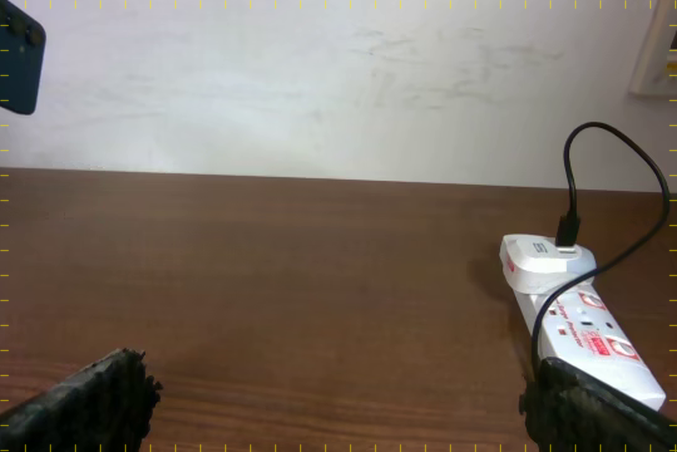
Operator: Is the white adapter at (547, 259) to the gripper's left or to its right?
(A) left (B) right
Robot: B
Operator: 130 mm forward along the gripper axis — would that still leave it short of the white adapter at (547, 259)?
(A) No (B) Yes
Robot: B
